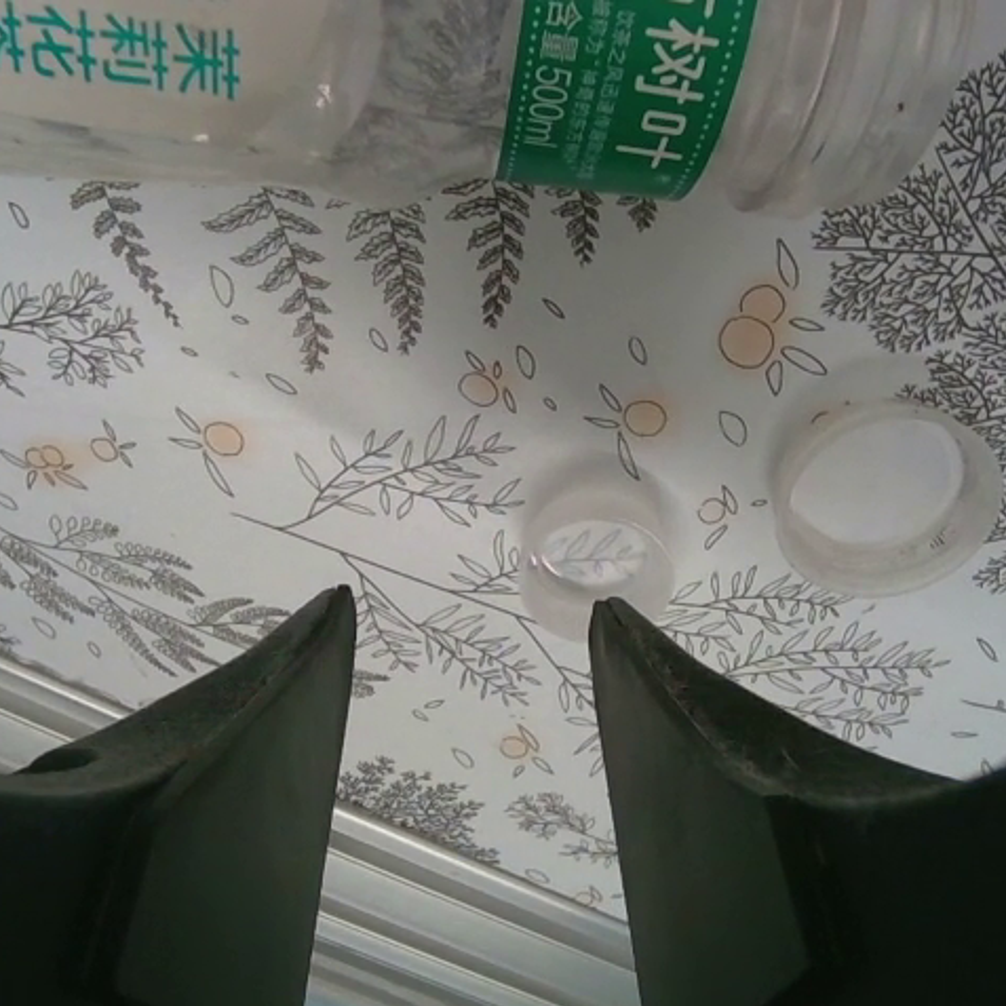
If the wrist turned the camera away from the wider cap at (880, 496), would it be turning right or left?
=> left
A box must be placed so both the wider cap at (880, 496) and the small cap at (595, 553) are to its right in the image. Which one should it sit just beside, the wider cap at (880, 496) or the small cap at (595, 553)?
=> the small cap
